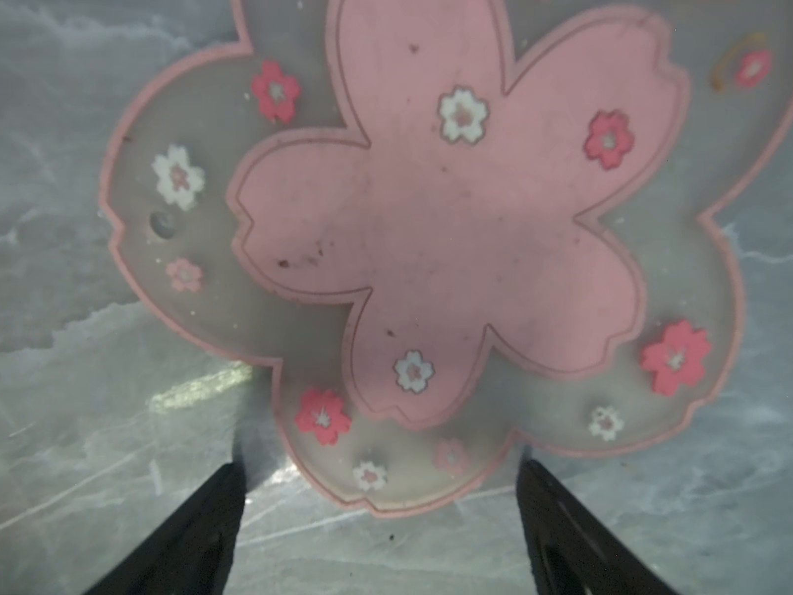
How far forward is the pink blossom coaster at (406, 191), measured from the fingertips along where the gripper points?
1.6 cm
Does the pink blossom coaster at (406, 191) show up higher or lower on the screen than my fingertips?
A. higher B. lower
A
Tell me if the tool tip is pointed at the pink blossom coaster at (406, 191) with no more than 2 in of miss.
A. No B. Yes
A
